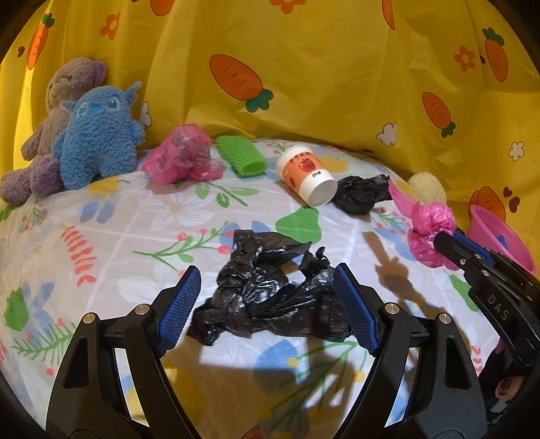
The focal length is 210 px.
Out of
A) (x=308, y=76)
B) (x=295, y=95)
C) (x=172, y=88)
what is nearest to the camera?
(x=172, y=88)

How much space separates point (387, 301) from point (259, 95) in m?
0.45

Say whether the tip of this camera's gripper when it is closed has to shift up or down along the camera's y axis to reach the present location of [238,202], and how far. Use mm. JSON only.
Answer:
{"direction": "up", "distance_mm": 53}

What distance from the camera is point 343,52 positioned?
0.28 metres

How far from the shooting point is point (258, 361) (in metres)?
0.13

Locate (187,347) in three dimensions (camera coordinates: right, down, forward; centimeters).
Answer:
(-6.3, 10.4, 13.0)

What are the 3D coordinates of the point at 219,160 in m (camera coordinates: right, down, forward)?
(-0.090, -0.104, 0.373)

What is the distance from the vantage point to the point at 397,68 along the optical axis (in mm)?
277

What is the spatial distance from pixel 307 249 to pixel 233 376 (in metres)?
0.12

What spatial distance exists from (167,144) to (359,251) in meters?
0.29

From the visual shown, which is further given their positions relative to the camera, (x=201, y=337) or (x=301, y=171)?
(x=301, y=171)

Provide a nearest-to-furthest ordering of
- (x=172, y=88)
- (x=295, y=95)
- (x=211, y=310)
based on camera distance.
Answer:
(x=211, y=310) < (x=172, y=88) < (x=295, y=95)

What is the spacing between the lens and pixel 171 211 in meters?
0.26

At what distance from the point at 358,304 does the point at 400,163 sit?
1.765 ft

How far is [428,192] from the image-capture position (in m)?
0.40

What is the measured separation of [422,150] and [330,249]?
0.52 m

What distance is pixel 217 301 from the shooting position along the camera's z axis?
0.14m

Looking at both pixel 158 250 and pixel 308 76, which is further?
pixel 308 76

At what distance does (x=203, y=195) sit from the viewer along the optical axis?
0.960ft

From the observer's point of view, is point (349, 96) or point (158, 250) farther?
point (349, 96)

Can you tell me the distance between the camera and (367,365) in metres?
0.13

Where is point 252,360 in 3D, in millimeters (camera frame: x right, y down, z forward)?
(-11, 112, 130)

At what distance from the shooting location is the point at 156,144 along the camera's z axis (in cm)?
37.2

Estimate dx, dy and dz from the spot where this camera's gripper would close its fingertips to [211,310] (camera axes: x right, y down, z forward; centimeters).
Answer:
(-4.0, 3.4, 0.3)

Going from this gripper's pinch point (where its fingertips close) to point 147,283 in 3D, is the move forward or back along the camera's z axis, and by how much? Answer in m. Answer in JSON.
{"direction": "forward", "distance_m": 0.037}

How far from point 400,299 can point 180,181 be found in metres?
0.35

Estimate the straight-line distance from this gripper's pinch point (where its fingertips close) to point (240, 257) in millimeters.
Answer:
41
